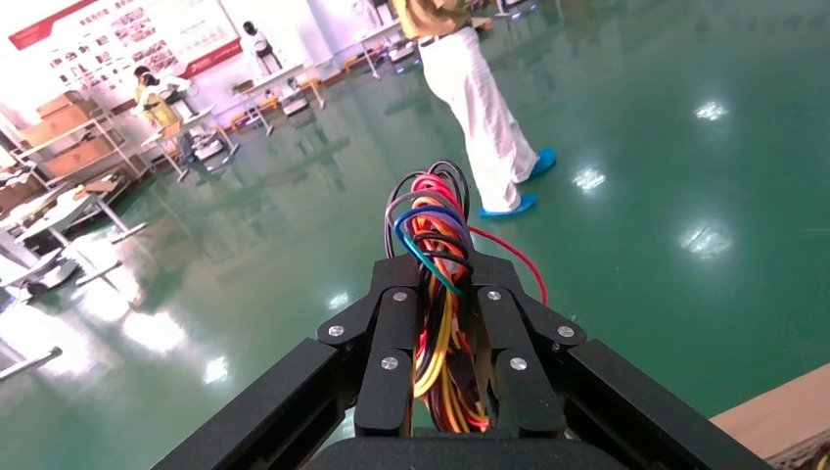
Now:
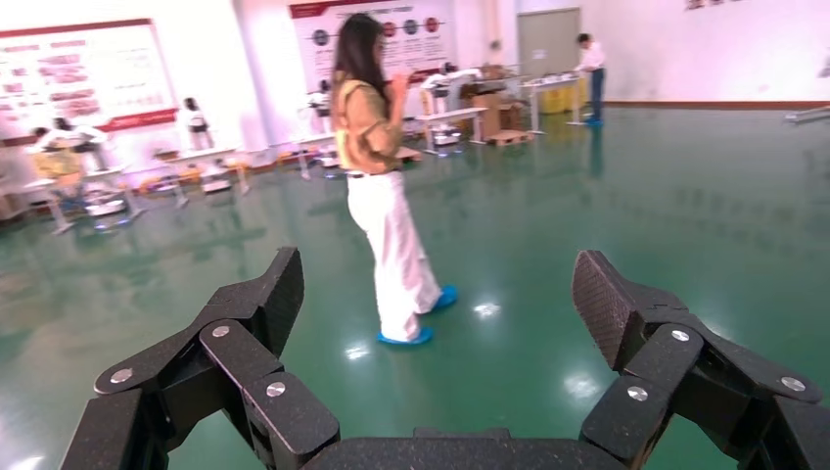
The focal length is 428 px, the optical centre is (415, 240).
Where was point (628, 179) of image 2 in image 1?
out of view
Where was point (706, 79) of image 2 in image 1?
out of view
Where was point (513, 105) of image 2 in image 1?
out of view
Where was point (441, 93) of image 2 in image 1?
out of view
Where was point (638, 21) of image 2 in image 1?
out of view
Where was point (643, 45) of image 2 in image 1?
out of view
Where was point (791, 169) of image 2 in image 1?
out of view
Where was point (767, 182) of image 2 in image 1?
out of view
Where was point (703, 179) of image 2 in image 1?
out of view
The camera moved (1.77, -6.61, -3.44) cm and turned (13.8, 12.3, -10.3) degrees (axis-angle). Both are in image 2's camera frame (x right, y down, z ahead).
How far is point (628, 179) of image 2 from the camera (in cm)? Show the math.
Same point in image 1: out of view, so can't triangulate
Estimated depth ≈ 373.0 cm
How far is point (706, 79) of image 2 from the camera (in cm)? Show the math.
Same point in image 1: out of view, so can't triangulate
Estimated depth ≈ 597.4 cm
